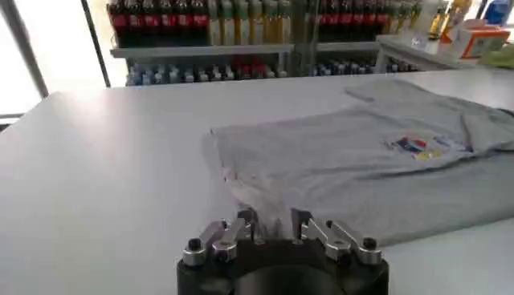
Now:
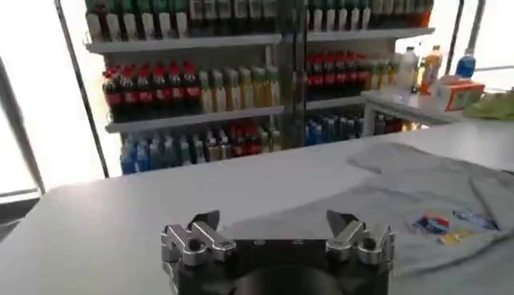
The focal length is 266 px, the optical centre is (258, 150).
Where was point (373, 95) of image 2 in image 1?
[389, 39]
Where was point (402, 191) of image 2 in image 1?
[391, 118]
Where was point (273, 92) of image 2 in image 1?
[284, 28]
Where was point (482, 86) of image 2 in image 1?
[506, 34]
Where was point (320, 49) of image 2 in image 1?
out of view
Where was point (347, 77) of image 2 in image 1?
[365, 18]
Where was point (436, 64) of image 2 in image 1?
[464, 7]
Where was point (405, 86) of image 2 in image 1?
[425, 31]
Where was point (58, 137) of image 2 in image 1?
[65, 62]
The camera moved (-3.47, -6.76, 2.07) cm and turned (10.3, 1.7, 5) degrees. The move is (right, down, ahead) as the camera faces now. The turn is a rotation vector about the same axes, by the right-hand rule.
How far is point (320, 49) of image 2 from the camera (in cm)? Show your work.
In image 1: out of view, so can't triangulate
Estimated depth ≈ 172.8 cm
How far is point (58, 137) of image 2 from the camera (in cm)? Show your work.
In image 1: (65, 62)
Lens distortion: small
With the camera's turn undone = (65, 62) rotated by (-10.3, -1.7, -5) degrees = (55, 128)
Shift in y = 128 - 137 = -9 px, too small to triangulate
Estimated depth ≈ 178.9 cm
